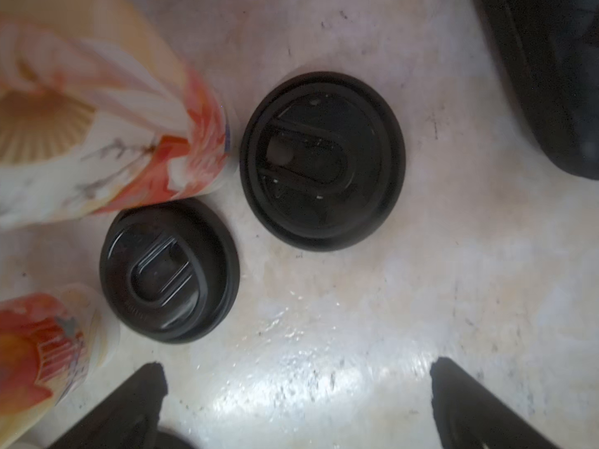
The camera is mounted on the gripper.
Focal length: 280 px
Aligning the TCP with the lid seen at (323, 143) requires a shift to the right.
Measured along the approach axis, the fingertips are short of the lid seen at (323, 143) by 3.2 inches.
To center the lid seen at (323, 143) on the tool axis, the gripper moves 0.5 inches right and 2.4 inches up.
